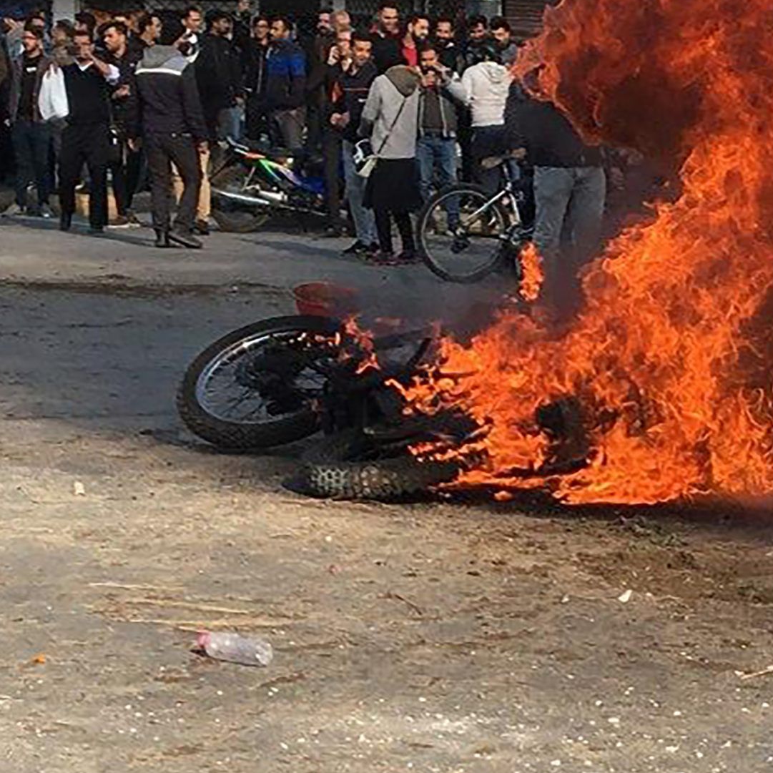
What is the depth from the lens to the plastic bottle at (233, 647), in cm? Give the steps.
Edges: (193, 642), (273, 658)
Physical size parallel to the image plane: about 21.7 cm
Size in the image = sqrt((273 - 193)^2 + (658 - 642)^2) = 82 px
Focal length: about 2130 px
Depth = focal length * physical size / size in the image = 2130 * 21.7 / 82 = 563.7 cm
